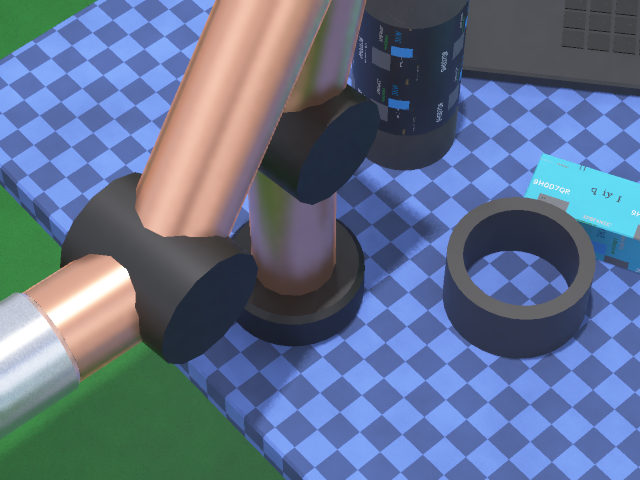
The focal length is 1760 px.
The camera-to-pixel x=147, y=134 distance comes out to 126.8 centimeters.
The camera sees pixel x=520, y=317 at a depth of 112.2 centimeters.
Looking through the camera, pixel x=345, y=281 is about 115.3 centimeters away.
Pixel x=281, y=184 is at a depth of 102.4 centimeters.
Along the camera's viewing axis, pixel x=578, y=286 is 113.6 centimeters out.
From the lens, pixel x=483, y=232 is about 118.0 centimeters away.
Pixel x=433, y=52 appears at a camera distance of 115.0 centimeters.
